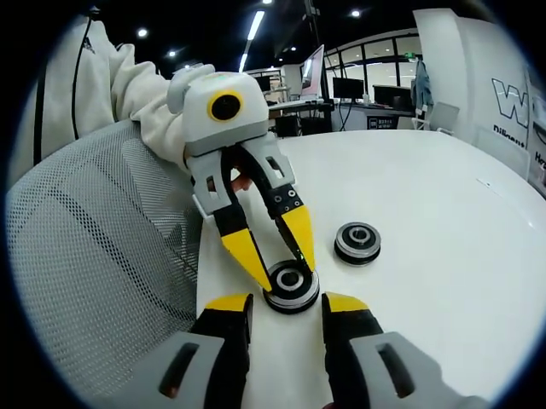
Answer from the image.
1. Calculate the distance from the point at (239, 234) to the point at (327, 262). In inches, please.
3.3
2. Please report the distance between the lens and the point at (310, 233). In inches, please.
5.0
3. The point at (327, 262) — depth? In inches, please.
6.1
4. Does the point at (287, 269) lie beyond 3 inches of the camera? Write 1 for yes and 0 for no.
1
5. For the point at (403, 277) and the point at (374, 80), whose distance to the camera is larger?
point at (374, 80)
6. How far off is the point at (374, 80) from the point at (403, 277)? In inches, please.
163.5
